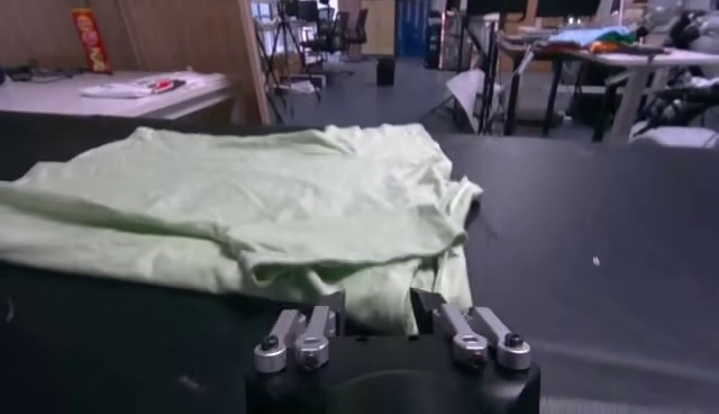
What's the z-distance of the spot at pixel (601, 51) from the camera? -> 53.2 inches
What's the z-distance of the spot at pixel (206, 307) from the camera? -> 10.8 inches
What's the z-distance of the shirt at (371, 295) from the camera? -> 10.4 inches
What's the z-distance of the spot at pixel (403, 271) from the camera? -> 10.6 inches
What's the z-distance of the spot at pixel (571, 320) from the camera? -> 10.0 inches
What's the z-distance of the spot at pixel (506, 287) from the camera? -> 11.2 inches
How distant is the spot at pixel (601, 51) from the spot at pixel (403, 271)? -> 59.7 inches
Depth estimate for the spot at pixel (242, 281), please. -> 10.9 inches
